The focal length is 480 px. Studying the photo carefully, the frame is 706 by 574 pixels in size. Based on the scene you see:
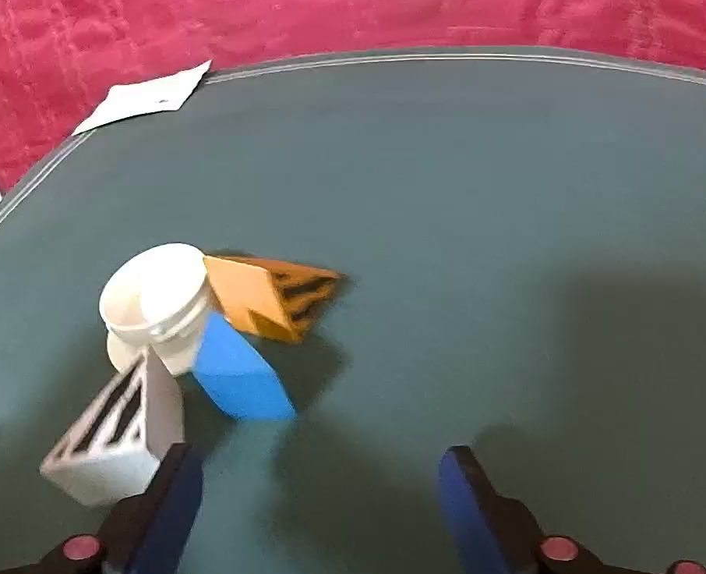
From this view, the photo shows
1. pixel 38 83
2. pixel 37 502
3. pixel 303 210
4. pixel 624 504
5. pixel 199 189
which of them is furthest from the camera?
pixel 38 83

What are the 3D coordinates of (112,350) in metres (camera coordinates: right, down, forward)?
(-0.104, 0.026, 0.189)

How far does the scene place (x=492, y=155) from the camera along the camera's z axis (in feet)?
0.860

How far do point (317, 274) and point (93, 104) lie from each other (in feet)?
1.887

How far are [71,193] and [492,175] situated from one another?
0.310 metres

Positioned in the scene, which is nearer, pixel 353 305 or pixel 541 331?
pixel 541 331

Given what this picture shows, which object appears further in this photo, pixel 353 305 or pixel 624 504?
pixel 353 305

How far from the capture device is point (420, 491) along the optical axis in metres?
0.132

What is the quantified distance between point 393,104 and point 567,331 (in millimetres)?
228

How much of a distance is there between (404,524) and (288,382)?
2.64 inches

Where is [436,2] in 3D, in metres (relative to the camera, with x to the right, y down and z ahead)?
(0.088, -0.289, 0.424)

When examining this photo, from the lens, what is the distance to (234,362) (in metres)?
0.141

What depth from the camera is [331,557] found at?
0.121m

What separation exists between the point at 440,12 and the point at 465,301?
0.379 meters

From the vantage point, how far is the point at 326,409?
159 mm

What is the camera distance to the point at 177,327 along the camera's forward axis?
174 mm

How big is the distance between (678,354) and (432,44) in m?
0.410

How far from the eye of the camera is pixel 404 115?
0.315m

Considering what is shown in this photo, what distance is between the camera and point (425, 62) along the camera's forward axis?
394mm

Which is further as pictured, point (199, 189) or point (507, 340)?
point (199, 189)

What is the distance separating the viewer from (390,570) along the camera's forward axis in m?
0.116

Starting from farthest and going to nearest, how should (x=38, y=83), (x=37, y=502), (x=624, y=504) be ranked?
(x=38, y=83), (x=37, y=502), (x=624, y=504)

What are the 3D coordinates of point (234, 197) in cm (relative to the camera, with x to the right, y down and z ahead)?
(-6.7, -5.2, 27.1)
